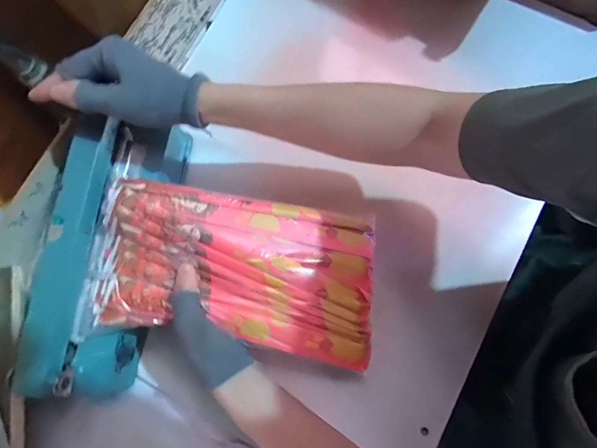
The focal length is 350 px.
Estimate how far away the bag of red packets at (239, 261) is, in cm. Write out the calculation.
Edge pixels: (96, 244), (372, 295)
Actual span ≈ 28.0 cm
Apparent span = √((372 - 96)² + (295 - 244)²) = 281 px
Distance from the camera = focal length · actual span / apparent span = 350 · 28.0 / 281 = 34.9 cm
